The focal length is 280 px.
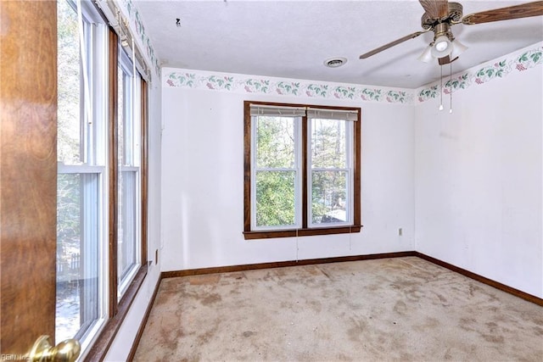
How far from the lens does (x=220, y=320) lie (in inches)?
88.6

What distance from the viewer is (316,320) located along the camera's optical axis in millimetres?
2242

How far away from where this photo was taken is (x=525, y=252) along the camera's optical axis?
2613mm

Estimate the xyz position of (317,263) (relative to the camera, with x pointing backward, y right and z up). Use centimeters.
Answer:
(-359, 60, -107)

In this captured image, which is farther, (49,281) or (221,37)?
(221,37)

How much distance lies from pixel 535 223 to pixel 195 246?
3396 mm

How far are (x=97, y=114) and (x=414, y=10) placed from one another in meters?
2.17

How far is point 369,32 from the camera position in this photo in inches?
90.4

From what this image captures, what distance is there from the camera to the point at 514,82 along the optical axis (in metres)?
2.68

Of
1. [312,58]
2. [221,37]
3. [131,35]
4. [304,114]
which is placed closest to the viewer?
[131,35]

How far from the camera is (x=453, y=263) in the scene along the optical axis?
3.36 m

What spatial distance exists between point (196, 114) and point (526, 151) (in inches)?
132

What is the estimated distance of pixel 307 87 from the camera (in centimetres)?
352

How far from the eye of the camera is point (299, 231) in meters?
3.51

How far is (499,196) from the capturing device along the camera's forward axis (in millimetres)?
2830

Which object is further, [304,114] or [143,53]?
[304,114]

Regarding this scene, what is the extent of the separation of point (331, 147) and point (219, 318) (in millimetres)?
2447

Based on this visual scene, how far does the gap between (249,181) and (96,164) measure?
2.08m

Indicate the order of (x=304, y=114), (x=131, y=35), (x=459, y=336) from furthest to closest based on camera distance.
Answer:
(x=304, y=114) → (x=459, y=336) → (x=131, y=35)

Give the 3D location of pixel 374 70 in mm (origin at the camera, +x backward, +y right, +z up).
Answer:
(-3186, 1189, 1272)

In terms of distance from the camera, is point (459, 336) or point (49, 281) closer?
point (49, 281)

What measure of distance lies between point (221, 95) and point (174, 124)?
64 centimetres

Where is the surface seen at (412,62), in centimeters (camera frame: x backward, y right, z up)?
(-293, 150, 126)
